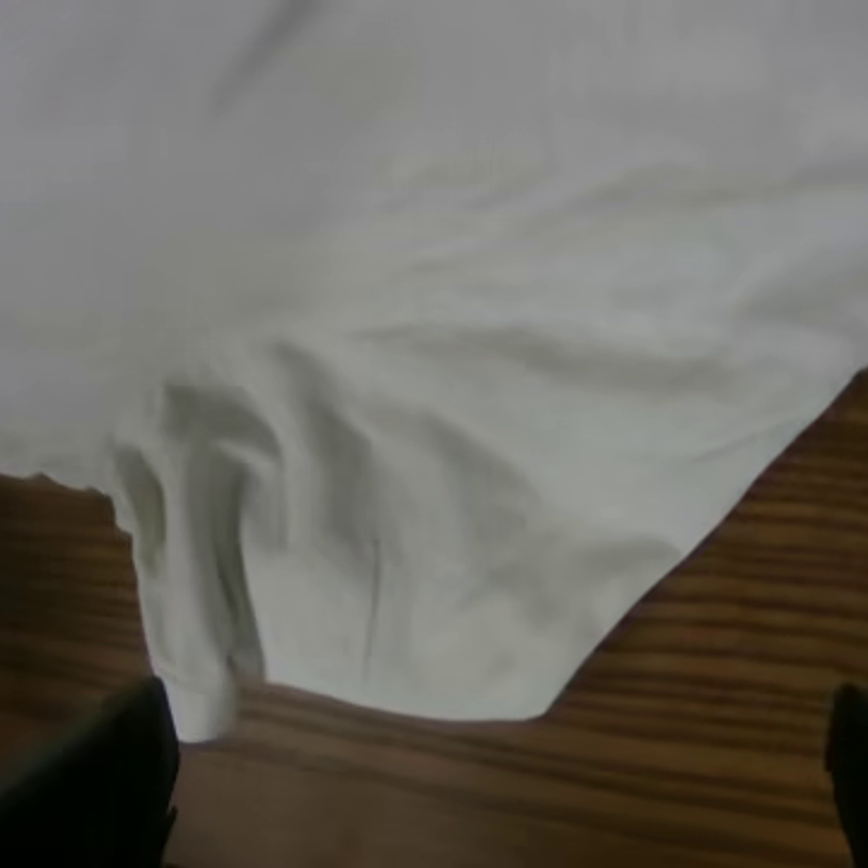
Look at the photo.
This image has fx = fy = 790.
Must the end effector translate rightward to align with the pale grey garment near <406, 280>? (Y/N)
N
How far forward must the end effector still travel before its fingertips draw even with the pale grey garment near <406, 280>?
around 121 mm
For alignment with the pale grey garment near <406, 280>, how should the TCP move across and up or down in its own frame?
29 mm left and 24 mm up
